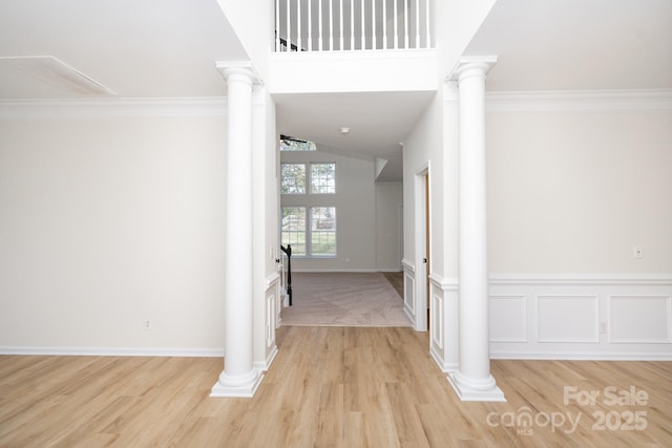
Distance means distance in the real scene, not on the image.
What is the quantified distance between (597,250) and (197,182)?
4260 millimetres

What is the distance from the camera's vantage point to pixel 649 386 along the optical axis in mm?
2838

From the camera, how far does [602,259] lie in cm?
346

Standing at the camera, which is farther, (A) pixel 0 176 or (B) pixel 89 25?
(A) pixel 0 176

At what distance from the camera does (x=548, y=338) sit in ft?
11.3

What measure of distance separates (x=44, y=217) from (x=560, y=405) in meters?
5.21

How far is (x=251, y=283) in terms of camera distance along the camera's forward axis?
288 centimetres

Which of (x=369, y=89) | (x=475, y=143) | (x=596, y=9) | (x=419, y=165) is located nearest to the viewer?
(x=596, y=9)

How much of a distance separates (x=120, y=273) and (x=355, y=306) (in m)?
3.52

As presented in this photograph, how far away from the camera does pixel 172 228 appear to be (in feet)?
11.9

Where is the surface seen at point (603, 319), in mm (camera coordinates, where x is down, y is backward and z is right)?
(978, -3434, 2734)

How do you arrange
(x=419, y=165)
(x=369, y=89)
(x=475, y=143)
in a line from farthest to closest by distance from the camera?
(x=419, y=165) → (x=369, y=89) → (x=475, y=143)

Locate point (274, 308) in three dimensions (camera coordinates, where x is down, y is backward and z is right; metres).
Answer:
(0.94, -3.70, -0.68)

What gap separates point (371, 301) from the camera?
20.2 ft

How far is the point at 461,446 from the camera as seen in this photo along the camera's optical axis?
2.09m

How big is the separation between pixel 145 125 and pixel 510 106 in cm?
390

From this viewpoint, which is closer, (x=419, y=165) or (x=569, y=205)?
(x=569, y=205)

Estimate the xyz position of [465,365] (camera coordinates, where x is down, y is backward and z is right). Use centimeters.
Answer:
(117, -277, 107)

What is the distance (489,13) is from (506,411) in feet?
9.06

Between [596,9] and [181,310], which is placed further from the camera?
[181,310]

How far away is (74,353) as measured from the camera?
362cm

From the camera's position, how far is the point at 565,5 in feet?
6.68

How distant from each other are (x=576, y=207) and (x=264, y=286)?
328 centimetres
